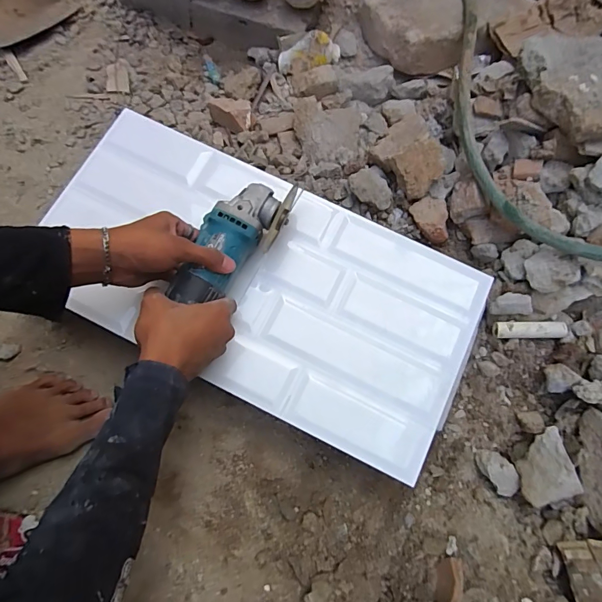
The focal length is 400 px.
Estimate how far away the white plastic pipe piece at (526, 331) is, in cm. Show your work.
Opposite edges: (492, 329), (568, 329)
Physical span ≈ 10.6 cm
Span in the image = 568 - 492 = 76 px
Depth = focal length × physical span / span in the image = 400 × 10.6 / 76 = 55.8 cm
